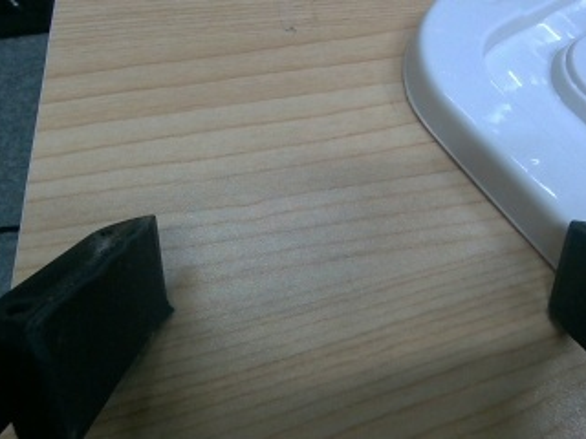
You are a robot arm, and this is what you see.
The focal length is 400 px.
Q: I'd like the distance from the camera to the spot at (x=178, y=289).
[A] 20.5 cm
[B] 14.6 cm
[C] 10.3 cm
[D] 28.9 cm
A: [C]
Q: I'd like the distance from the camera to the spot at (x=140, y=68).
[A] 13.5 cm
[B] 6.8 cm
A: [A]
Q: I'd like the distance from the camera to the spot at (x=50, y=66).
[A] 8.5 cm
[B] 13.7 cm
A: [B]
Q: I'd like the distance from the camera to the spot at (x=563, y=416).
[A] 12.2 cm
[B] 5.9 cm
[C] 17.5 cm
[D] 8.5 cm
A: [D]
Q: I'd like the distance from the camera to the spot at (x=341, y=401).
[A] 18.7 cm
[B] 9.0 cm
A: [B]
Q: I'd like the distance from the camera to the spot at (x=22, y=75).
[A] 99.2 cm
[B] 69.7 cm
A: [A]
